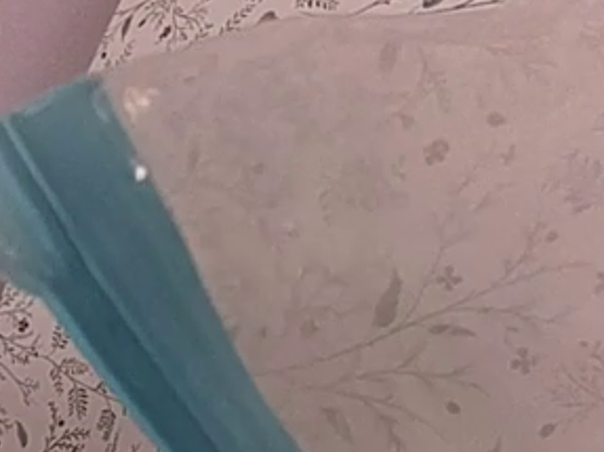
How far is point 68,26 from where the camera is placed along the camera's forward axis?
72.4cm

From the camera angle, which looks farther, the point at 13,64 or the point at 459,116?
the point at 13,64

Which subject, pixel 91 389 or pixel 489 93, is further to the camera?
pixel 91 389

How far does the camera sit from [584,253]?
322 millimetres

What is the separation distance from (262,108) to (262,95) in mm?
11

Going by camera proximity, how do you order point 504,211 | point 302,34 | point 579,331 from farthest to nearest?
point 302,34
point 504,211
point 579,331

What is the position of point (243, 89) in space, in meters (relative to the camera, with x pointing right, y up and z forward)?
(-0.039, 0.090, 0.470)

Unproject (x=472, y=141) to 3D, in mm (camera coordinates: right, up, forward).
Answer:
(90, 46, 375)

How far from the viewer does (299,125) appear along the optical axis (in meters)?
0.43

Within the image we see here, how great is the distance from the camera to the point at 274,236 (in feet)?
1.32

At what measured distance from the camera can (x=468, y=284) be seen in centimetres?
34.2

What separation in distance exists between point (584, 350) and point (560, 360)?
12mm

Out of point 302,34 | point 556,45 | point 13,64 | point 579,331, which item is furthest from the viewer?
point 13,64

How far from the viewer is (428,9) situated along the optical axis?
456 millimetres

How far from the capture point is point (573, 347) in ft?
1.01

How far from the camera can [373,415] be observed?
336 mm

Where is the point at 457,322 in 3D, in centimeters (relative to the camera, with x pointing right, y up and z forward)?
(7.5, -4.6, 33.7)

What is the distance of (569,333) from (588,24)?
0.18 m

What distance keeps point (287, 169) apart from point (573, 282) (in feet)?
0.59

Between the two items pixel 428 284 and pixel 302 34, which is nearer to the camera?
pixel 428 284

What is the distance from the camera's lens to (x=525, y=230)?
13.41 inches

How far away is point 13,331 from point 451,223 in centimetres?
39.8

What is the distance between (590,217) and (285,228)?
0.17 meters
